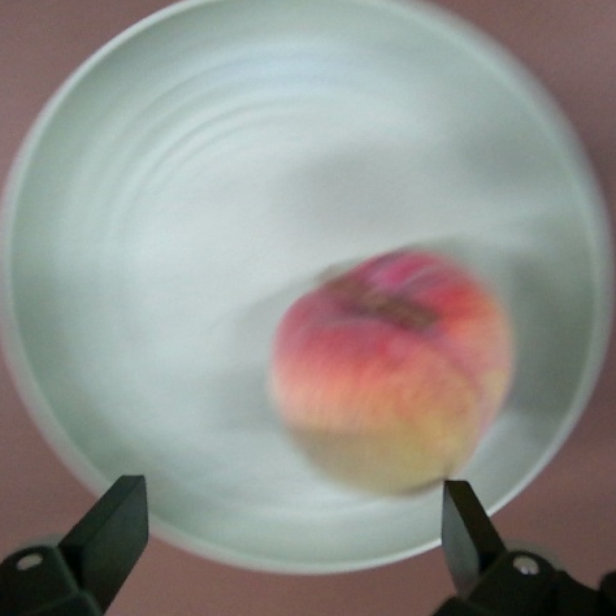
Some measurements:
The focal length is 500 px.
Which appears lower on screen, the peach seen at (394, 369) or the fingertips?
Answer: the fingertips
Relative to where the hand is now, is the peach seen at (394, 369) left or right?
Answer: right
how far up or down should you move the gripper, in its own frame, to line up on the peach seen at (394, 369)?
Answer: 37 millimetres up
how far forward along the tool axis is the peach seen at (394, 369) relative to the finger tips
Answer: about 10 millimetres
